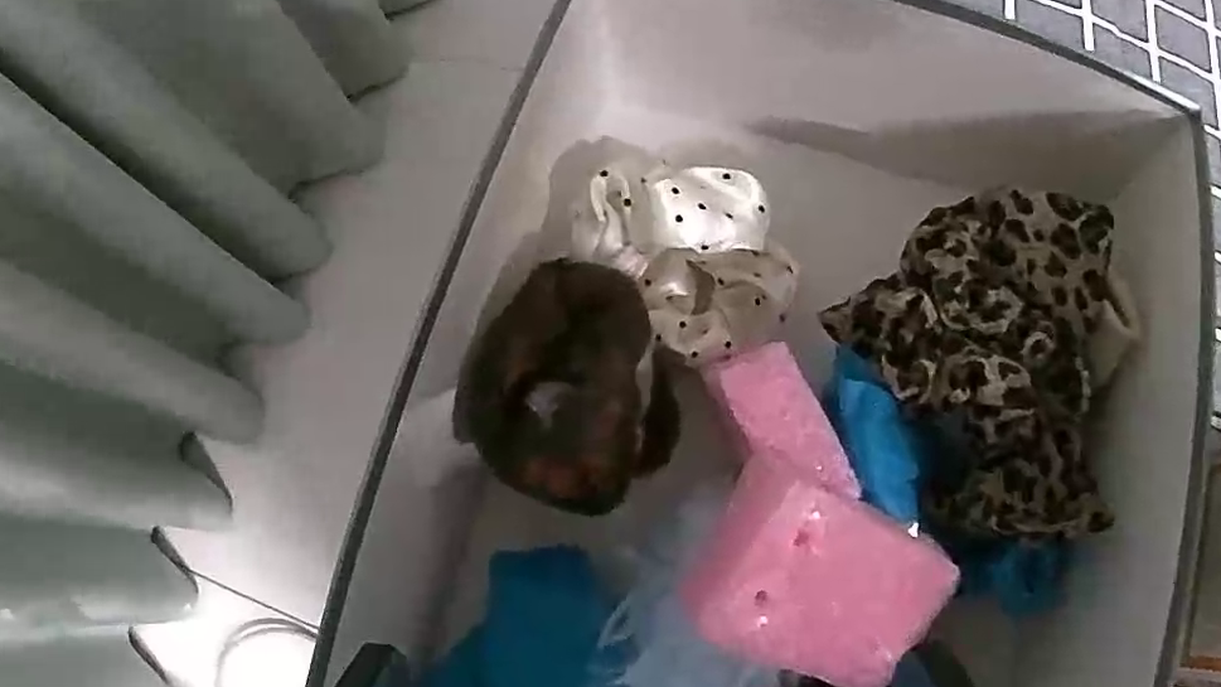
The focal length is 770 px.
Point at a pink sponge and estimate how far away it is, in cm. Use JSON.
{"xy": [807, 583], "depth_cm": 17.5}
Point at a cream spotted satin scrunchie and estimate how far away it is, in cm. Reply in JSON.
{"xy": [687, 235], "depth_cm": 22.3}
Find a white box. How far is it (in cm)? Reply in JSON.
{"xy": [876, 103], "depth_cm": 25.0}
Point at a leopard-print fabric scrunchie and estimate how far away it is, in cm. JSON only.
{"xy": [982, 327], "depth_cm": 19.7}
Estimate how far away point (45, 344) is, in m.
0.512
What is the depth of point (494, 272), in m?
0.215
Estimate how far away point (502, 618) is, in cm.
22.5
